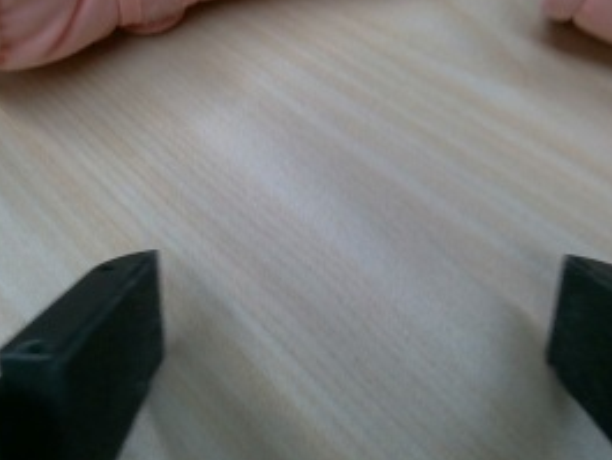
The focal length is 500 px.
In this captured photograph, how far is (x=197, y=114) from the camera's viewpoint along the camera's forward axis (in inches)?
5.16

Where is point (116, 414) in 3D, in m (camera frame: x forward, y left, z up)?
(0.071, 0.027, -0.027)

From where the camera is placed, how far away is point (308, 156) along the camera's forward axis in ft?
0.411

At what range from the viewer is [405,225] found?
117 millimetres

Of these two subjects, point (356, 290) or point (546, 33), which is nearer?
point (356, 290)

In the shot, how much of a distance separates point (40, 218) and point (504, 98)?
4.75 inches

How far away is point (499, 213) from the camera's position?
118mm

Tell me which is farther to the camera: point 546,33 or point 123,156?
point 546,33

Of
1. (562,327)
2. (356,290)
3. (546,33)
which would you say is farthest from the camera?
(546,33)

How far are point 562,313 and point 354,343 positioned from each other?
0.130ft

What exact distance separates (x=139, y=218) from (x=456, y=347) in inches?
3.00

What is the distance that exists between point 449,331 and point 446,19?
0.307 feet

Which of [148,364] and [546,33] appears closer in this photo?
[148,364]

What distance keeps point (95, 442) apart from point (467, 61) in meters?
0.128

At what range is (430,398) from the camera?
0.099 metres

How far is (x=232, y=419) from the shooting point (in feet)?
0.317

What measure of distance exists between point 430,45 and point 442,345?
0.086 meters

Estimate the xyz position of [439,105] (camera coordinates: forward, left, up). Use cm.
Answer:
(13.3, -3.5, 3.3)

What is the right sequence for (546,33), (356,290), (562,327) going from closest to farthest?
1. (562,327)
2. (356,290)
3. (546,33)

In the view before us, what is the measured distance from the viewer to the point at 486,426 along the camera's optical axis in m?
0.096

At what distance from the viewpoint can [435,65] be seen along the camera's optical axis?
0.139 m

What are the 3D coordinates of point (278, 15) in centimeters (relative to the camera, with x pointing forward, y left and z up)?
(14.8, 0.8, 6.3)

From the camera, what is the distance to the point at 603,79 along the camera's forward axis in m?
0.137
